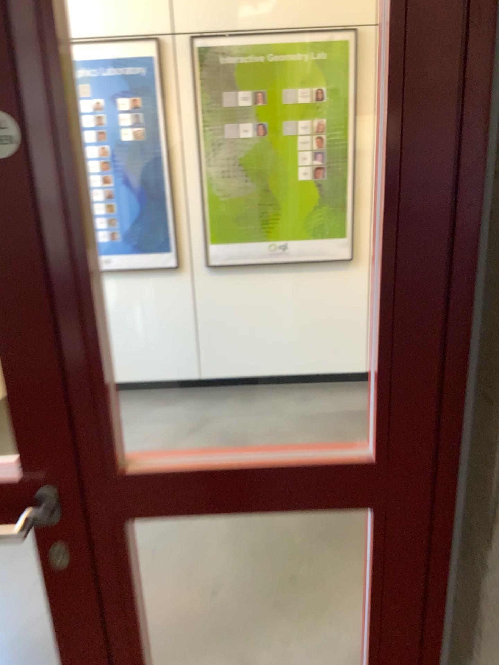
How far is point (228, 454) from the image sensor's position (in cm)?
91

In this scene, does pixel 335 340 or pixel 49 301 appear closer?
pixel 49 301

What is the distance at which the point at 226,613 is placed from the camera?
6.49ft

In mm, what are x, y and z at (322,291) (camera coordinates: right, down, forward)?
(468, -217, 3555)

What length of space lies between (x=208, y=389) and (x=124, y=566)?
2.78 m

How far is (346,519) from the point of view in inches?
97.0

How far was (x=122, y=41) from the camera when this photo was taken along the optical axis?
3090mm

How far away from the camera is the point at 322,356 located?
3.72 metres

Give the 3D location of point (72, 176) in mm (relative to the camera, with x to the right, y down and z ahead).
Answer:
(-231, -196, 739)

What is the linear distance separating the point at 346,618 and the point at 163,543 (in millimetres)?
800

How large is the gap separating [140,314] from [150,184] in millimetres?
819

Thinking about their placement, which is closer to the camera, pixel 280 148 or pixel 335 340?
pixel 280 148

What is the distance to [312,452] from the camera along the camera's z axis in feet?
3.02

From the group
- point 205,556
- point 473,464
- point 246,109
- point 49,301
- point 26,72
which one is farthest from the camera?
point 246,109

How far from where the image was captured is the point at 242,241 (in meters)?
3.38

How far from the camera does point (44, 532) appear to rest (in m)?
0.90

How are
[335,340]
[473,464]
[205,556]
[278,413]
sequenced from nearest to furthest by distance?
[473,464] < [205,556] < [278,413] < [335,340]

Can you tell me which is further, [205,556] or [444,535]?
[205,556]

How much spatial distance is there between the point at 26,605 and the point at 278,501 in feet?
5.23

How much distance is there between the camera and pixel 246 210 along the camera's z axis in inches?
132

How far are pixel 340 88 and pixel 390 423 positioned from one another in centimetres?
275

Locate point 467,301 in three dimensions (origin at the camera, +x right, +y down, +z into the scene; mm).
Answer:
(309, -34, 791)

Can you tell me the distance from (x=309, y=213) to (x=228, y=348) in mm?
1013
